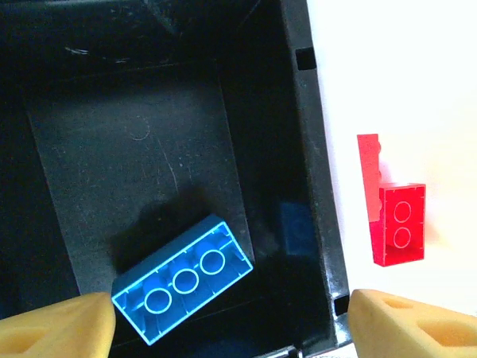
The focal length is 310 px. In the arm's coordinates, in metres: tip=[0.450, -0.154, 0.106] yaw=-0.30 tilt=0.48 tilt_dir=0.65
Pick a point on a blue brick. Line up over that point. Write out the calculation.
Blue brick: at (180, 278)
Spot straight below the gripper: (194, 254)
Offset right in the picture: about -0.007 m
Offset up in the picture: about -0.013 m
Picture right, in the arm's axes = (cos(yaw), sin(yaw)) = (cos(-0.30), sin(-0.30)) = (0.955, -0.296)
Picture up, in the arm's axes = (-sin(yaw), cos(yaw)) = (0.296, 0.955)
Move = offset right * picture right + offset up * picture up = -0.007 * (0.955, -0.296) + (-0.013) * (0.296, 0.955) = (-0.011, -0.010) m
Target = tip + move = (0.450, -0.154) + (-0.011, -0.010) = (0.439, -0.164) m
Distance to move = sqrt((-0.011)^2 + (-0.010)^2) = 0.015 m
Lined up before moving (within 0.02 m)? 0.015 < 0.02, so yes
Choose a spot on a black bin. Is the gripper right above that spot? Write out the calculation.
Black bin: at (129, 119)
Spot straight below the gripper: (194, 254)
Offset right in the picture: about -0.028 m
Offset up in the picture: about 0.068 m
Picture right, in the arm's axes = (cos(yaw), sin(yaw)) = (cos(-0.30), sin(-0.30)) = (0.955, -0.296)
Picture up, in the arm's axes = (-sin(yaw), cos(yaw)) = (0.296, 0.955)
Move = offset right * picture right + offset up * picture up = -0.028 * (0.955, -0.296) + 0.068 * (0.296, 0.955) = (-0.007, 0.073) m
Target = tip + move = (0.450, -0.154) + (-0.007, 0.073) = (0.443, -0.081) m
Distance to move = sqrt((-0.007)^2 + 0.073^2) = 0.073 m
Lined up (within 0.02 m)? 0.073 >= 0.02, so no
